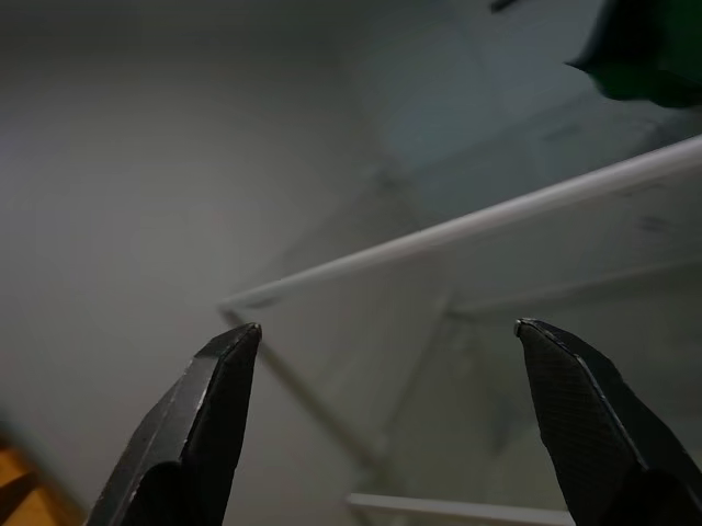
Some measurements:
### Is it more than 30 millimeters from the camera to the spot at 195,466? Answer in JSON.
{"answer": true}

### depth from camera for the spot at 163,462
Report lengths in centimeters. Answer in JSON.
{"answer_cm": 6.5}

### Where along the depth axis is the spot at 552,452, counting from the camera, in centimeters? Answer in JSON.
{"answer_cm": 9.1}

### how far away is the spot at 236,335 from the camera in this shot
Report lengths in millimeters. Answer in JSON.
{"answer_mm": 98}

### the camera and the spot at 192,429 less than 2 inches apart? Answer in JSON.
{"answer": false}

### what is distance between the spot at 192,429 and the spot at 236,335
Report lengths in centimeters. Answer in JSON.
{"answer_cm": 3.0}

